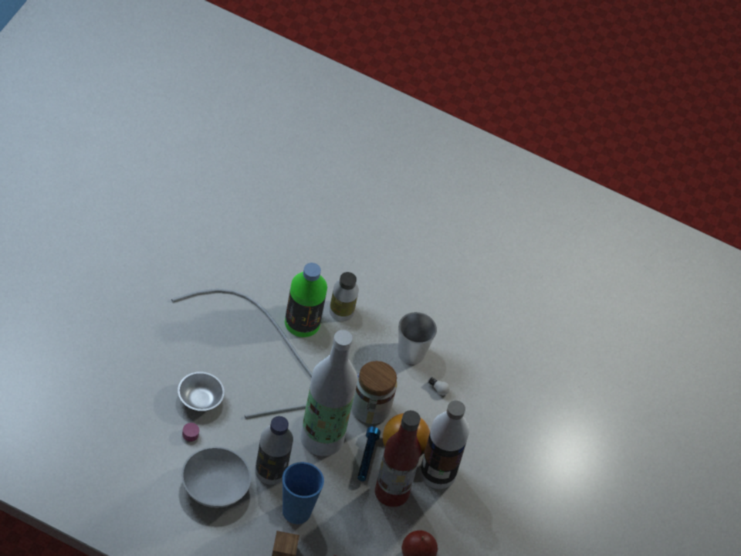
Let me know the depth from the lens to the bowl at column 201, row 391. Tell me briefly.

Roughly 428 cm.

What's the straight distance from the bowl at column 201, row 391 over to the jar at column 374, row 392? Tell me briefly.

~31 cm

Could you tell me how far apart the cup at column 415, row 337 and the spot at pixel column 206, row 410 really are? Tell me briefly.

Around 41 cm.

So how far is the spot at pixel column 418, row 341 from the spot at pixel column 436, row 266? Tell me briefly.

Straight line: 18 cm.

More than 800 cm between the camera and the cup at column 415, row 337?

no

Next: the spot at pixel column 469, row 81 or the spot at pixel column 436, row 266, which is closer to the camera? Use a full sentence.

The spot at pixel column 436, row 266 is nearer the lens.

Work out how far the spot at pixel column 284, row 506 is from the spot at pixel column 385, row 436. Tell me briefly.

Estimated: 22 cm.

